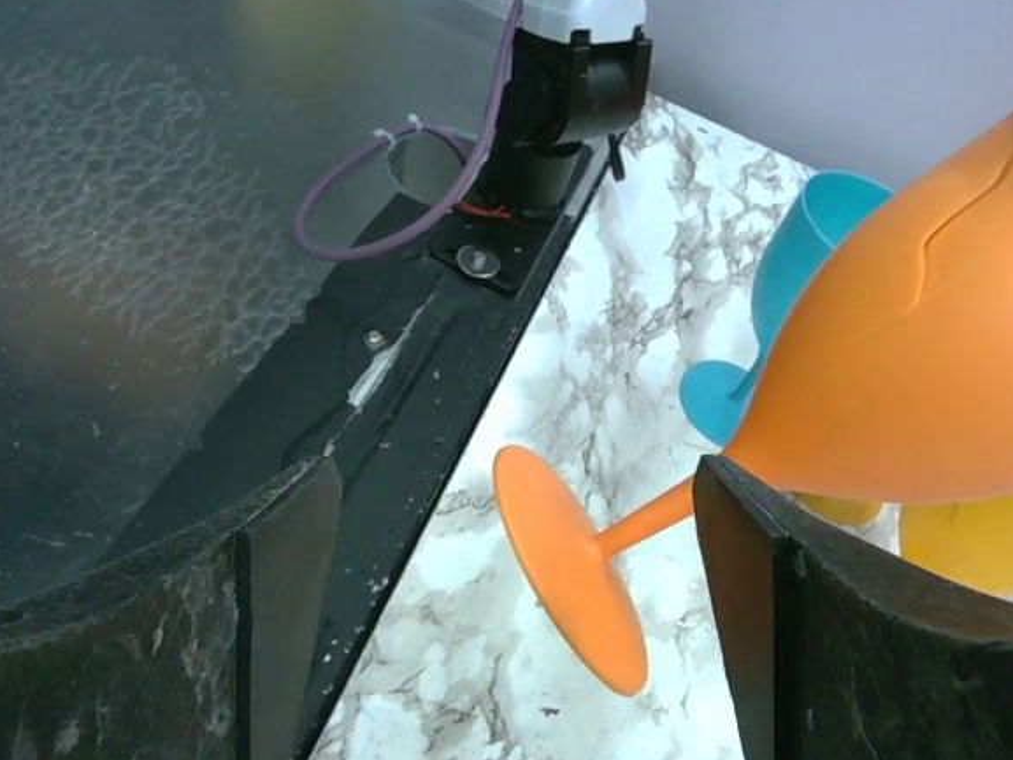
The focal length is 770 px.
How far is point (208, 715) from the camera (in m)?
0.092
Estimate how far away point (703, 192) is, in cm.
66.6
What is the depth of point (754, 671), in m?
0.112
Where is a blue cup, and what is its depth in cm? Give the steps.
Location: (840, 197)
Edge pixels: (694, 423), (857, 175)
Apparent span = sqrt((857 - 694)^2 + (423 - 175)^2) = 297 px
True span ≈ 18.0 cm
Distance from the camera = focal length * true span / apparent span = 770 * 18.0 / 297 = 46.7 cm
